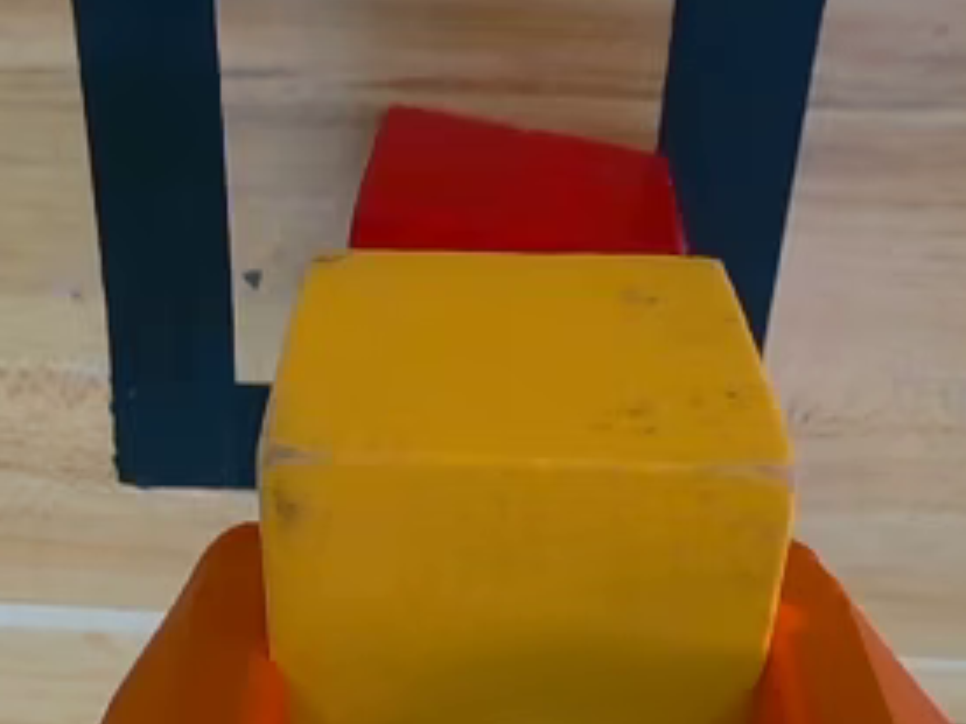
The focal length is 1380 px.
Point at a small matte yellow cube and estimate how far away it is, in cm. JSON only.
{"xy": [526, 484], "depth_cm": 10.9}
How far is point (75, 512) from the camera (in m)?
0.234
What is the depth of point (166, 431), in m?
0.224
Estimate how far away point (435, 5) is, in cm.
18.6
